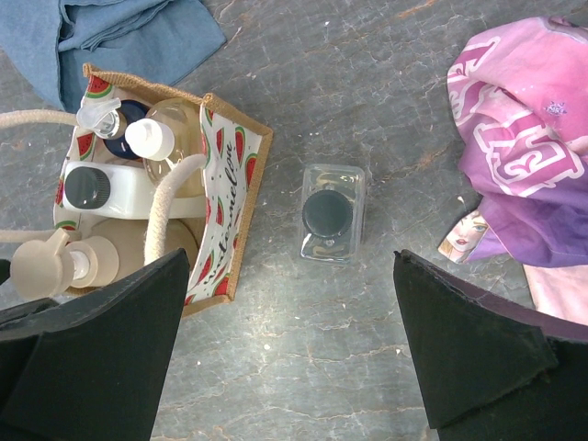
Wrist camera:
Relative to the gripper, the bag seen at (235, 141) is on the left.
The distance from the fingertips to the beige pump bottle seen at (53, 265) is 21.7 cm.
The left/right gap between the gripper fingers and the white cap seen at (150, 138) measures 10.8 cm to the left.
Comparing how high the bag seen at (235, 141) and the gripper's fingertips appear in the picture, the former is higher.
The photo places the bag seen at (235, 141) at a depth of 37.9 cm.
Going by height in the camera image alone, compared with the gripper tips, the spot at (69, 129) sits higher.
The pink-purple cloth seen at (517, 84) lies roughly 29.2 cm from the fingertips.
